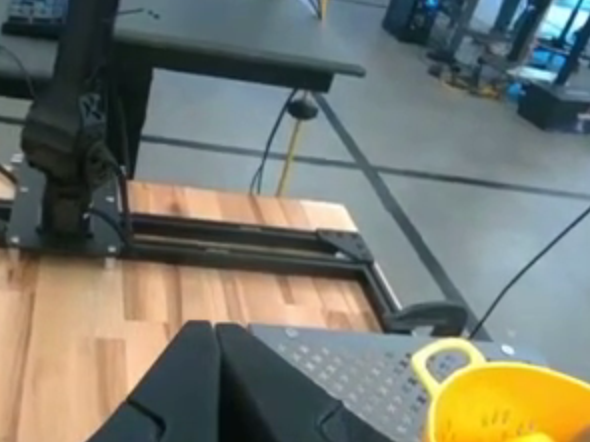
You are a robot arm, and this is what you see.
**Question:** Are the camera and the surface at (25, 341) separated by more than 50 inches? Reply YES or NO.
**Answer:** NO

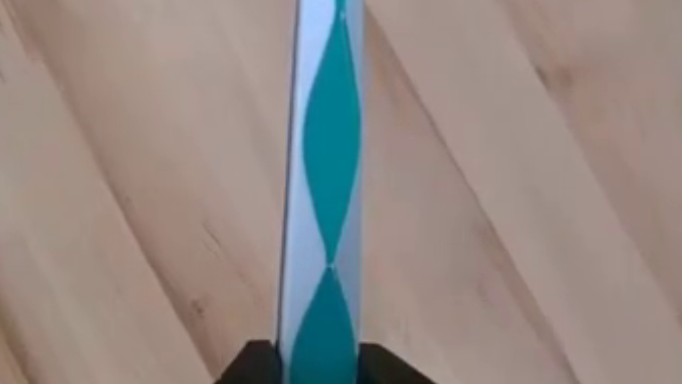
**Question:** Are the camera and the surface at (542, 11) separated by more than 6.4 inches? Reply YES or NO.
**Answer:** YES

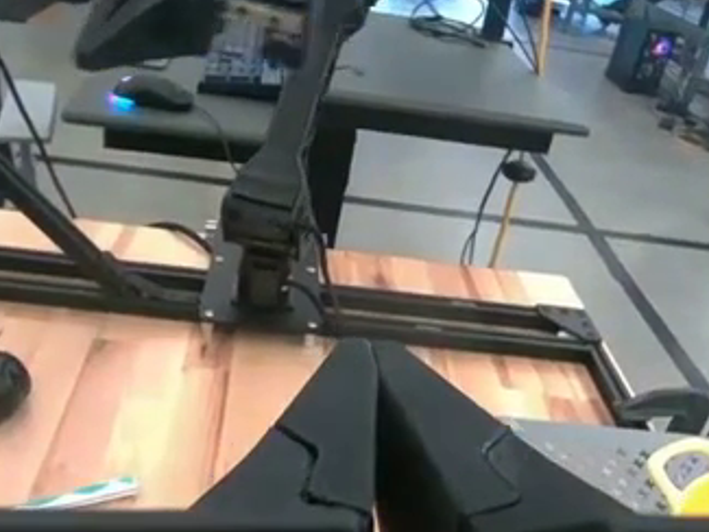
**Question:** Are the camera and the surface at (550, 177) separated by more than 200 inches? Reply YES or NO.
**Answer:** NO

